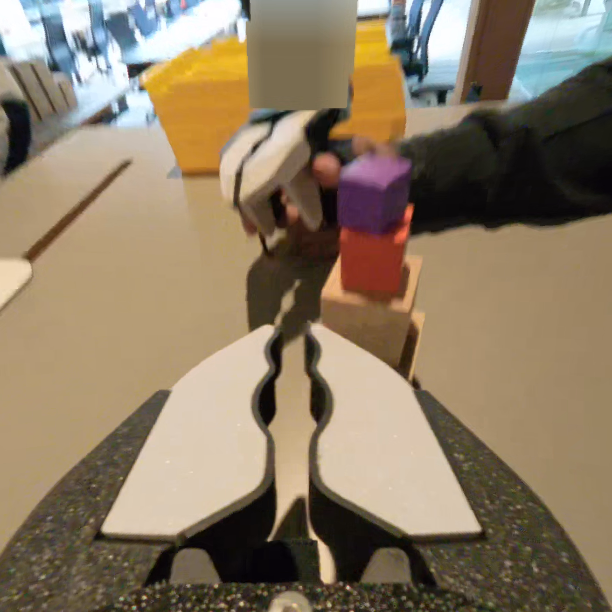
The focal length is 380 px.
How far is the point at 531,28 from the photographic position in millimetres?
4266

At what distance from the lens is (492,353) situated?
249 mm

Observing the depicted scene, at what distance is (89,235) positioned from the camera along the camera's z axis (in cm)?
41.0

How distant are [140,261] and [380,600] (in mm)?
369

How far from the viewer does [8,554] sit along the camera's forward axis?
2.09 inches

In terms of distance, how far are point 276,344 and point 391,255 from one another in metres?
0.063

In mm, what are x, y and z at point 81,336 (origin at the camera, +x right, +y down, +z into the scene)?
(-175, 27, 287)

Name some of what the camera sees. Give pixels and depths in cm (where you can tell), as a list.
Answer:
- grey table (89, 399): 23.8 cm
- orange cube (372, 261): 15.8 cm
- yellow box (195, 108): 46.5 cm
- larger wooden cube (414, 341)
- black sleeve (549, 166): 35.1 cm
- purple cube (372, 196): 14.3 cm

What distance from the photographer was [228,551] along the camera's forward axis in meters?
0.063

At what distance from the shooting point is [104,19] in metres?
4.067

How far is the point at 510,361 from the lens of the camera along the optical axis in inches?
9.57

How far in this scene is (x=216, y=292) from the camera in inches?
12.55

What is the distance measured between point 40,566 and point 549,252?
1.244ft

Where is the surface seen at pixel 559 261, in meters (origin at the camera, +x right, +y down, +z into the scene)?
(0.205, -0.031, 0.321)
